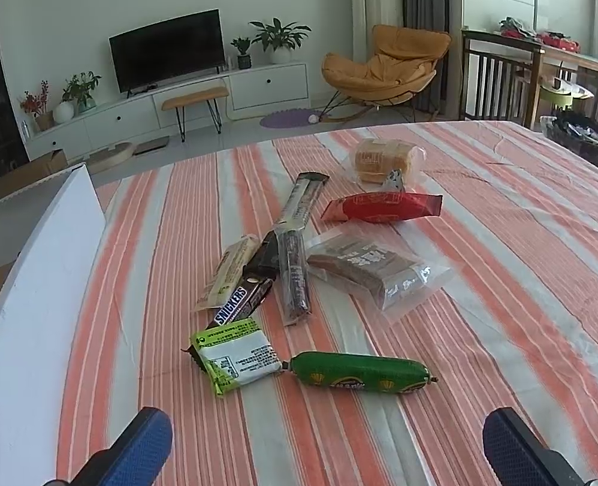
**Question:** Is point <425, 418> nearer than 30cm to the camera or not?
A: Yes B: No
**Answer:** A

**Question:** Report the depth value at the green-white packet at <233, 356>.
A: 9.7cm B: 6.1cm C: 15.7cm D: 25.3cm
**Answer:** D

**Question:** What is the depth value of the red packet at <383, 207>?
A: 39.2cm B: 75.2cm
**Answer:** A

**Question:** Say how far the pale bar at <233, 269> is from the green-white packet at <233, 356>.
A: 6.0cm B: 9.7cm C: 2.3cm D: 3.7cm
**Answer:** B

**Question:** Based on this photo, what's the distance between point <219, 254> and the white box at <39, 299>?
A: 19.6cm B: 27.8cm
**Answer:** A

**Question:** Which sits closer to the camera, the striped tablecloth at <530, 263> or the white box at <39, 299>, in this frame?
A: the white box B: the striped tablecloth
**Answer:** A

